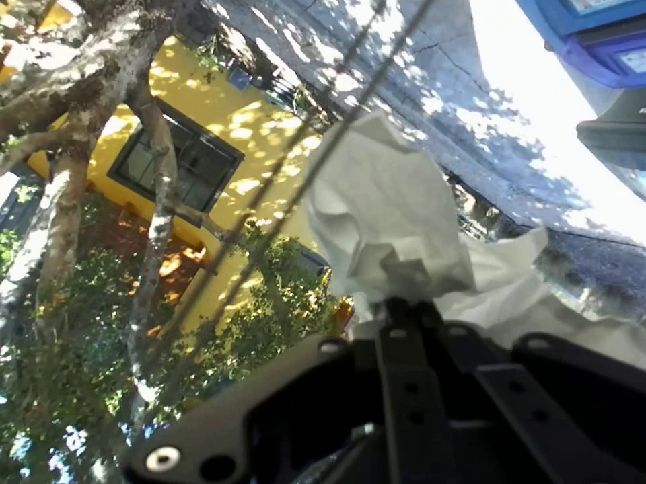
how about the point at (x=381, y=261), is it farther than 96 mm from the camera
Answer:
yes
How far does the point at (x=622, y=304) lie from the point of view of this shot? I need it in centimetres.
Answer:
516.2
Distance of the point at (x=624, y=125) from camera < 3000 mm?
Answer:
yes
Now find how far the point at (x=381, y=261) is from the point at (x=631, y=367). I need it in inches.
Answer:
2.6
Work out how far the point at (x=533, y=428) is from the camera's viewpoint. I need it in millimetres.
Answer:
86
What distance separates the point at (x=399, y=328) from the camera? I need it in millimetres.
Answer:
129
